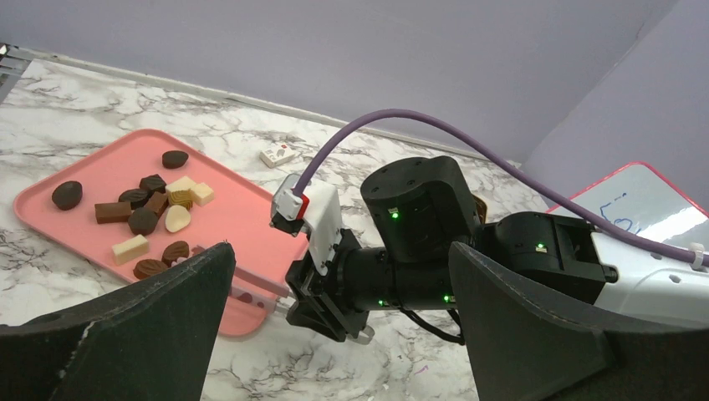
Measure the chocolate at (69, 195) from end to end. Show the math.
Actual size ≈ 2.9 cm
Edge pixels: (59, 185), (78, 204)
Apparent size = sqrt((78 - 59)^2 + (204 - 185)^2) = 27 px
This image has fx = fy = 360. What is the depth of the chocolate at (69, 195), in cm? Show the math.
Distance from the camera = focal length * actual size / apparent size = 360 * 2.9 / 27 = 38.7 cm
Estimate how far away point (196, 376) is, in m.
0.113
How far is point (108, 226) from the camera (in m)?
0.424
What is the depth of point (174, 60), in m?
0.645
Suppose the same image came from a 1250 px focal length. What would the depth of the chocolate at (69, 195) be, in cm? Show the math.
Distance from the camera = focal length * actual size / apparent size = 1250 * 2.9 / 27 = 134.3 cm
